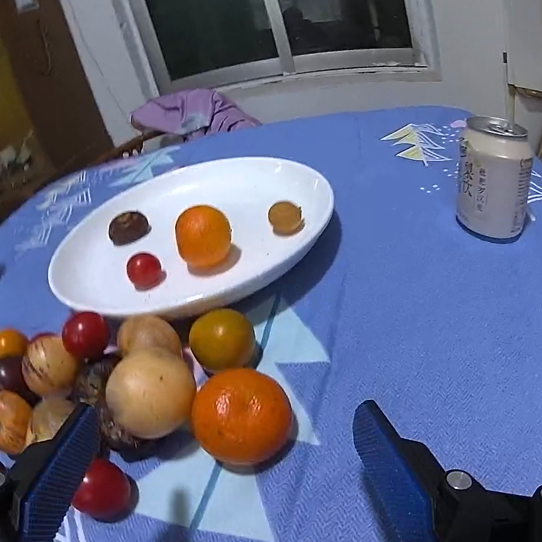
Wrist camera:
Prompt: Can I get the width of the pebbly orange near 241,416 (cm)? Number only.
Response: 4.5

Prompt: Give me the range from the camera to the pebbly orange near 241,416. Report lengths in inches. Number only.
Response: 5.8

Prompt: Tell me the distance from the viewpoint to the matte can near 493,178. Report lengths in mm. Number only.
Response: 200

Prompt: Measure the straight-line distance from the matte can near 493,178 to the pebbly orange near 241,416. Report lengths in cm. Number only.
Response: 23.9

